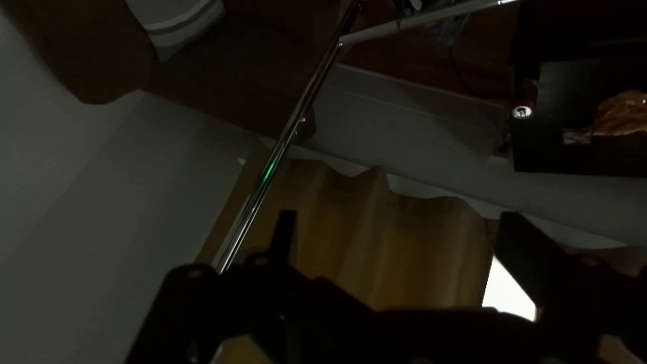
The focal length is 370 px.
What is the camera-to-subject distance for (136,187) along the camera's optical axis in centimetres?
166.5

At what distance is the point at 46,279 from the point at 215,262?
134.2cm

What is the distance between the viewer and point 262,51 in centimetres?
134.5

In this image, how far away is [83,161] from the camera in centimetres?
171.0

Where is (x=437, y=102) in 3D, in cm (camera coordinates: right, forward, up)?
(54.3, 181.3, 39.6)

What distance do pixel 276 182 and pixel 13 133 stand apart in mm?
982

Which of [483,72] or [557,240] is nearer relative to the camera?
[557,240]

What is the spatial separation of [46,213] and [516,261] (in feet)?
6.49

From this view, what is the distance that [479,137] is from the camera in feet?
5.59

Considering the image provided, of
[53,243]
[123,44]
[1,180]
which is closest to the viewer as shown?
[123,44]

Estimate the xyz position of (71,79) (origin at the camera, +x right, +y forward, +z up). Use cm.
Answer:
(-89.6, 130.5, 36.5)

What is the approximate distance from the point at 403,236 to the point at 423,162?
0.45 metres

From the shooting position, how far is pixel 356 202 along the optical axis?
1367mm

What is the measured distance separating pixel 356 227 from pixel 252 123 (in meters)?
0.57

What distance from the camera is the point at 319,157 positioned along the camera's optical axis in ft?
5.44

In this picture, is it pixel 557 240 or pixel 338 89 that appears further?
pixel 338 89

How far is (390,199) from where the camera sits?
4.569ft

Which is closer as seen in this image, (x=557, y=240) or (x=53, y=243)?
(x=557, y=240)

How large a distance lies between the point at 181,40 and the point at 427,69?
3.616 ft

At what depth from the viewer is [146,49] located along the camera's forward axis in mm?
1320

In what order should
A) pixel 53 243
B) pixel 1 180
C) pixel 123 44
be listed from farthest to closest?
1. pixel 53 243
2. pixel 1 180
3. pixel 123 44

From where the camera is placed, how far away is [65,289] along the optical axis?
1449mm

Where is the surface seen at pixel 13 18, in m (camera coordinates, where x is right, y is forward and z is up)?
(-1.001, 1.190, 0.527)
